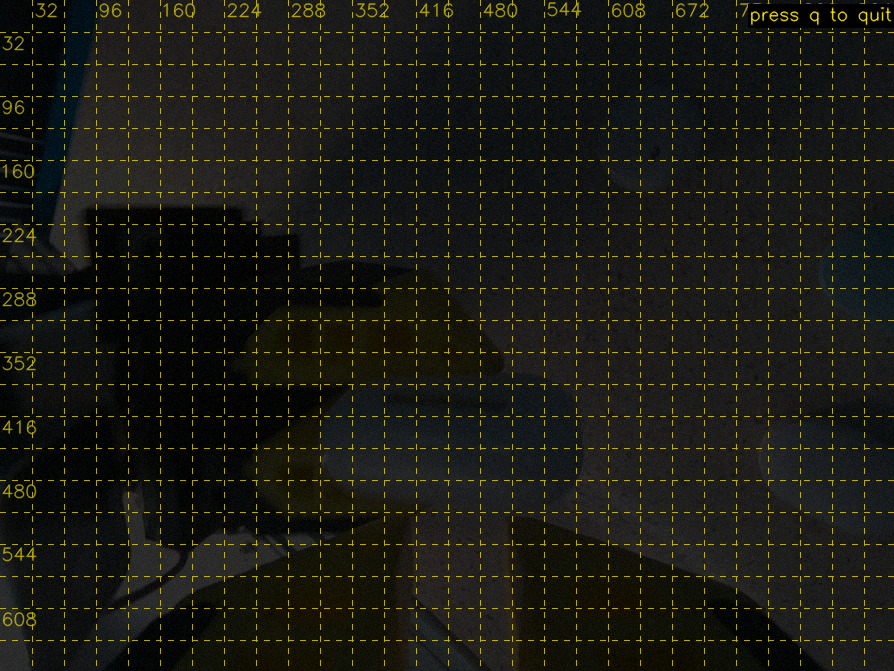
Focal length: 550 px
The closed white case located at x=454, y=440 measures 1 inch across.
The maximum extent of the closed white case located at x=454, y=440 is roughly 2 inches.
